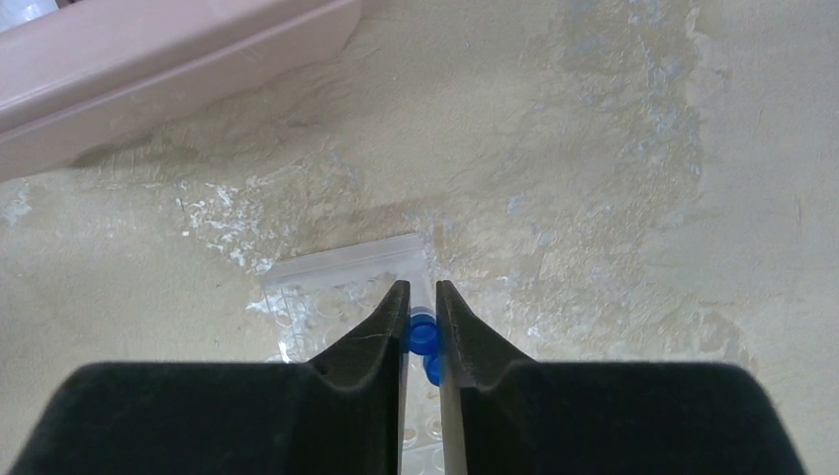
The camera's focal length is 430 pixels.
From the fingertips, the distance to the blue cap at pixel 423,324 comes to 1.5 centimeters.
